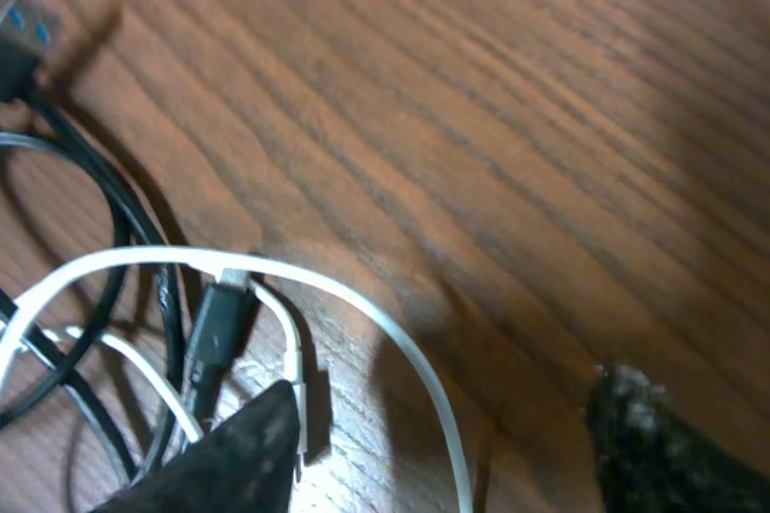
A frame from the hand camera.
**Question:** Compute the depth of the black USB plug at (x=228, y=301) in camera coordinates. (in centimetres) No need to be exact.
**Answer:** approx. 12 cm

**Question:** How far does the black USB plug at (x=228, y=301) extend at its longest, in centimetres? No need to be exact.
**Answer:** approx. 4 cm

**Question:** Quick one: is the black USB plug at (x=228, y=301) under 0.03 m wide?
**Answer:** yes

